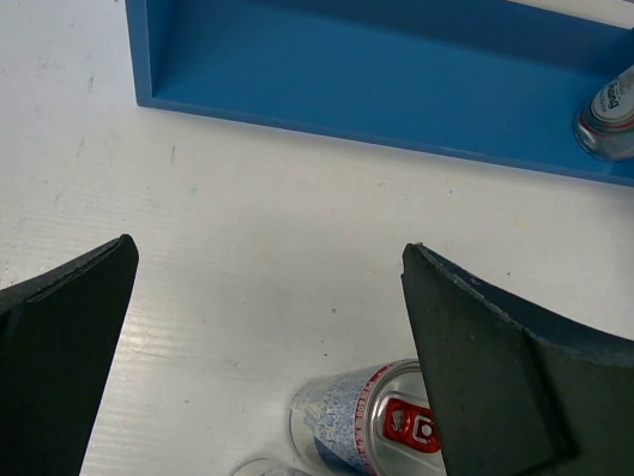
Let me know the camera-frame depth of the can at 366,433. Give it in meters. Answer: 0.172
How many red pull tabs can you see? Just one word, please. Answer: One
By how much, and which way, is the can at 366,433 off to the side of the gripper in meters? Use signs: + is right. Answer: +0.036
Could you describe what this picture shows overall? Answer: Two dark gripper fingers reach in from the left and right over a pale, slightly marked surface. Between them, near the bottom, lies a drink can with a red tab, next to something clear. A blue tray or shelf runs along the top, with a clear bottle-like object at its right end.
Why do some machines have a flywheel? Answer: A flywheel stores rotational energy, which helps keep the machine's speed steady.
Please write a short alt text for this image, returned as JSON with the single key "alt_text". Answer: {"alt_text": "Dark gripper fingers above a pale surface with a drink can lying on it and a blue container behind"}
